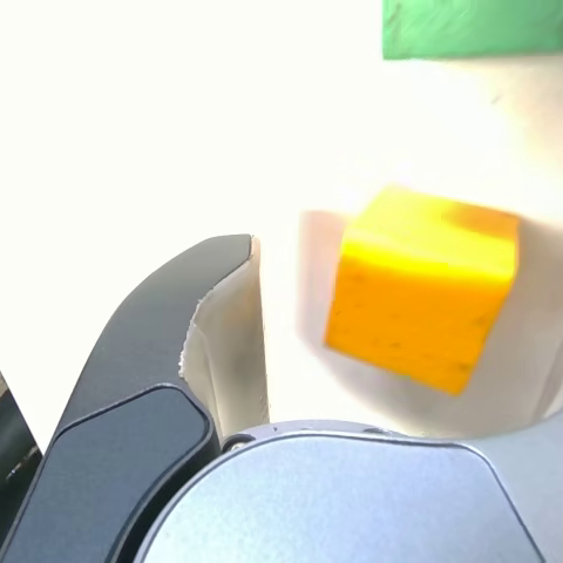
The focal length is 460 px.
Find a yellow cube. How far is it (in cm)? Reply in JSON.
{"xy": [428, 263], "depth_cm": 10.3}
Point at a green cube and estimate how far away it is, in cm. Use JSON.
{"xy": [420, 28], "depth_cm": 9.1}
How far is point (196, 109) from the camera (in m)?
0.163
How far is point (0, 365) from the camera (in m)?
0.354
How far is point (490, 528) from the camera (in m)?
0.049
